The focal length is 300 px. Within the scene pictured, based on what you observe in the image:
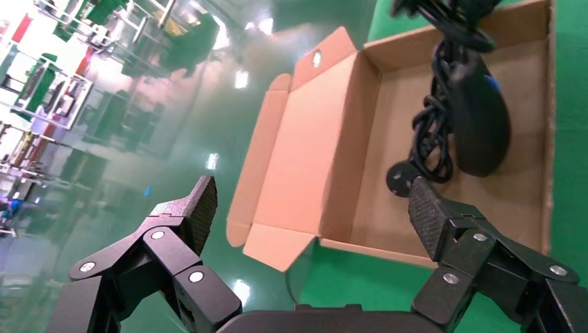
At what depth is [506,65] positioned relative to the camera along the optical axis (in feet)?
0.95

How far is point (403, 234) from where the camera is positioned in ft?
1.00

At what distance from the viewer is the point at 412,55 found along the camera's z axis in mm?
345

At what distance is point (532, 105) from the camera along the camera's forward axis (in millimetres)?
265

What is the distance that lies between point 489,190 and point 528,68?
0.12m

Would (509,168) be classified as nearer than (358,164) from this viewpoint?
Yes

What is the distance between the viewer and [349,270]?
0.33 m

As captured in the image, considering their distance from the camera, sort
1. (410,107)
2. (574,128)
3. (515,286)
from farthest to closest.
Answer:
(410,107), (574,128), (515,286)

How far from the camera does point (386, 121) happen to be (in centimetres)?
36.4

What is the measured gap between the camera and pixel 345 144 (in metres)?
0.35

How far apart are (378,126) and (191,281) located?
326 millimetres

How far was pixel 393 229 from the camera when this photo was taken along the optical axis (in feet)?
1.03

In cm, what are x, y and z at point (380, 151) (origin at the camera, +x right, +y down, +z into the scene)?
(10.1, -2.2, 35.7)

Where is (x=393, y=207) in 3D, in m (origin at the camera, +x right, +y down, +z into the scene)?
(0.105, 0.040, 0.322)

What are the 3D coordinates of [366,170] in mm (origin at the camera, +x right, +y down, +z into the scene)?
(86, 0, 362)

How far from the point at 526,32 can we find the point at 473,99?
0.13 metres

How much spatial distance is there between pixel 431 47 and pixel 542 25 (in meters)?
0.09

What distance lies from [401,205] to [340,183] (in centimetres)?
6.9

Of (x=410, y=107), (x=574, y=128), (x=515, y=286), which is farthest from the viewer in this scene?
(x=410, y=107)

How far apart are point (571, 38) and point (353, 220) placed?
0.27m

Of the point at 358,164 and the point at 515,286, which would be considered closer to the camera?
the point at 515,286

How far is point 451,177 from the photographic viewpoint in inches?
11.16

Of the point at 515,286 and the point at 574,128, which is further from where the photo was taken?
the point at 574,128
